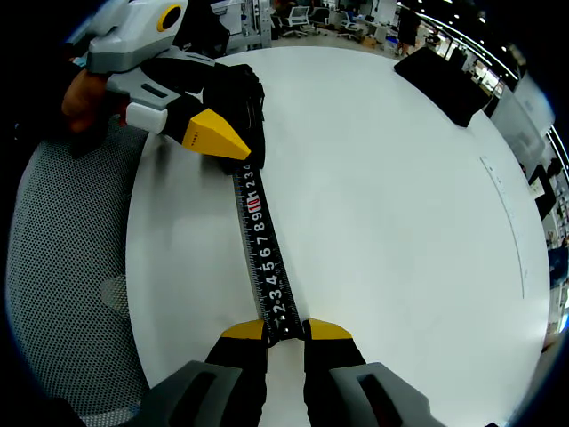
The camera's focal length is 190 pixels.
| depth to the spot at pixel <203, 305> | 0.13 meters |
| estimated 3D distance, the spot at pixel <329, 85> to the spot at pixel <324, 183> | 0.19 meters |
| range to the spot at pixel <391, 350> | 0.12 meters |
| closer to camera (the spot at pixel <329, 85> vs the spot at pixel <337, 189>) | the spot at pixel <337, 189> |
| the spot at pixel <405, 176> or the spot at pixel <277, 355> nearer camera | the spot at pixel <277, 355> |
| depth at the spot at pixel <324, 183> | 0.17 meters |
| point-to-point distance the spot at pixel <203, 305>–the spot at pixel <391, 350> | 0.16 meters |
